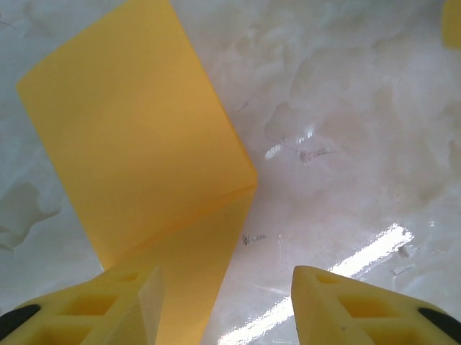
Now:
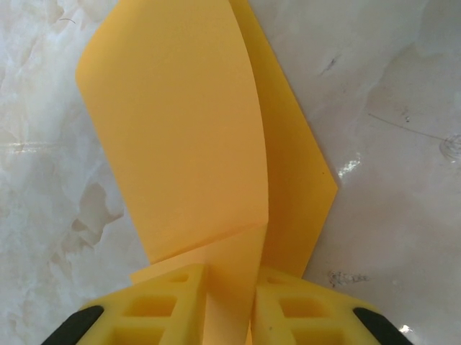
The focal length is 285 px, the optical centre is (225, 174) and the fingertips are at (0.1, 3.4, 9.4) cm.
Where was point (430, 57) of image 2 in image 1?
[294, 109]
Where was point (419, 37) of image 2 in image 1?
[289, 98]
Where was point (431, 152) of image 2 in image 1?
[296, 158]
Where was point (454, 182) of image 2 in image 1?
[306, 175]
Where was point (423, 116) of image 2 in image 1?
[292, 139]
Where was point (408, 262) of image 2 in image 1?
[286, 222]
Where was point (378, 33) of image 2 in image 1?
[269, 92]
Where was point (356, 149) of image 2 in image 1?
[259, 155]
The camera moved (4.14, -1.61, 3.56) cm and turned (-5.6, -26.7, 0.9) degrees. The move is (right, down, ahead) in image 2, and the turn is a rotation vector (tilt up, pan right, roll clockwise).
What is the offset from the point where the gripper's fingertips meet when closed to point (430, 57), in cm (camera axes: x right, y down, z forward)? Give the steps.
In image 1: (294, 109)
Lens distortion: small
Without the rotation = (294, 109) rotated by (5.6, 26.7, -0.9) degrees = (471, 53)
Parallax in x = 471 - 430 = 41 px
Pixels from centre = 471 - 225 = 246 px
Depth = (focal length · move right - pixels from centre · move ahead) / parallax = (285 · 4.14 - 246 · 3.56) / 41 = (1179.9 - 875.76) / 41 = 304.14 / 41 = 7.4 cm
Right of the camera = (x - centre x) · depth / focal length = (430 - 225) · 7.4 / 285 = 5.3 cm
Down from the camera = (y - centre y) · depth / focal length = (57 - 174) · 7.4 / 285 = -3.0 cm
Offset = (right, down, depth) - fingertips = (5.3, -3.0, 7.4) - (0.1, 3.4, 9.4) = (5.2, -6.4, -2.0) cm
Would the fingertips close on that exact spot? no
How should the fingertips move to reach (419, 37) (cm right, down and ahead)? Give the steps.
In image 1: (289, 98)
Lens distortion: small
Without the rotation = (289, 98) rotated by (5.6, 26.7, -0.9) degrees = (463, 39)
Parallax in x = 463 - 419 = 44 px
Pixels from centre = 463 - 225 = 238 px
Depth = (focal length · move right - pixels from centre · move ahead) / parallax = (285 · 4.14 - 238 · 3.56) / 44 = (1179.9 - 847.28) / 44 = 332.62 / 44 = 7.6 cm
Right of the camera = (x - centre x) · depth / focal length = (419 - 225) · 7.6 / 285 = 5.2 cm
Down from the camera = (y - centre y) · depth / focal length = (37 - 174) · 7.6 / 285 = -3.7 cm
Offset = (right, down, depth) - fingertips = (5.2, -3.7, 7.6) - (0.1, 3.4, 9.4) = (5.1, -7.1, -1.8) cm
Would the fingertips close on that exact spot? no
